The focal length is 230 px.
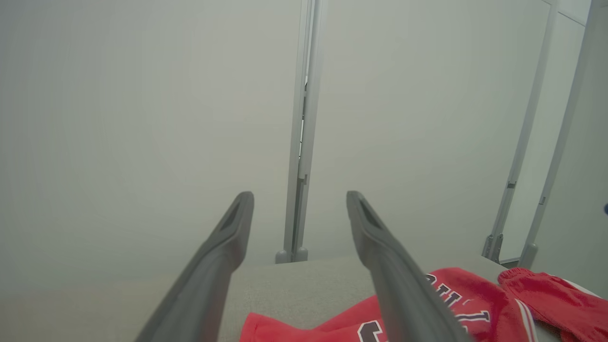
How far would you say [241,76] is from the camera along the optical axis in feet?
2.025

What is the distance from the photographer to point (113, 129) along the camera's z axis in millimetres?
555

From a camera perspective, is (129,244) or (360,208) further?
(129,244)

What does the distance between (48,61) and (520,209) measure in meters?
1.725

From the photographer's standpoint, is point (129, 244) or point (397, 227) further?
point (397, 227)

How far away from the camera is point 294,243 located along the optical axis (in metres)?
0.807

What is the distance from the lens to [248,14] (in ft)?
1.920

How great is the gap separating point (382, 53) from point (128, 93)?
28.05 inches

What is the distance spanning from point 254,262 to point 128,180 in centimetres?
43.1

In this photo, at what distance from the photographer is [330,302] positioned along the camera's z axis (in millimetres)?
372

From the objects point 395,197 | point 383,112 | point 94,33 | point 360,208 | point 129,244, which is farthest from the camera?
point 395,197

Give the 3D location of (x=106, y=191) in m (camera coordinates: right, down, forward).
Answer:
(-0.507, 0.024, 0.581)

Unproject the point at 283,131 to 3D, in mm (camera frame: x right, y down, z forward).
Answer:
(-61, -149, 690)

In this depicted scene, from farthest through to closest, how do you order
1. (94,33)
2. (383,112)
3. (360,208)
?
(383,112) → (94,33) → (360,208)

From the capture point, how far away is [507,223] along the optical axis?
1100 millimetres

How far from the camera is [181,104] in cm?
58.9

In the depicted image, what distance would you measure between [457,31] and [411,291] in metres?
1.019

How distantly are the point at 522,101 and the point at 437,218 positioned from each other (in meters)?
0.612

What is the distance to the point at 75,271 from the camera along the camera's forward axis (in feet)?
1.967

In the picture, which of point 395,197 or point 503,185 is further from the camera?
point 503,185

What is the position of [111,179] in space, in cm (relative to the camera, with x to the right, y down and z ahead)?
(-49.2, -0.8, 57.9)

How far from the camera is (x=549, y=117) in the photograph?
2.996 feet

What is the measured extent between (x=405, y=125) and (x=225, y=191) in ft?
2.091
